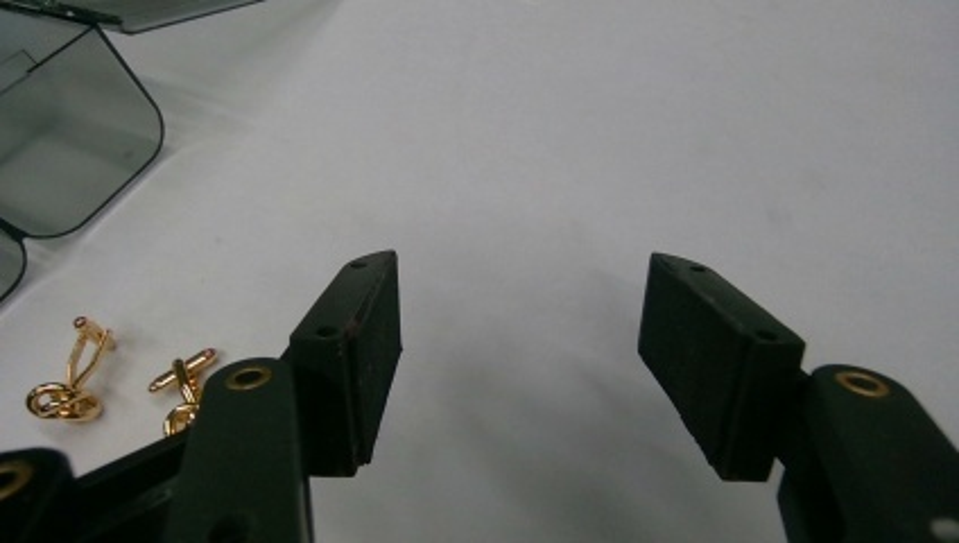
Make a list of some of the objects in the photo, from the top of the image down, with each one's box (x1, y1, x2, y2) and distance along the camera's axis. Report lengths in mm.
1. gold cufflink: [25, 317, 115, 421], 120 mm
2. gold cufflink: [149, 348, 217, 437], 126 mm

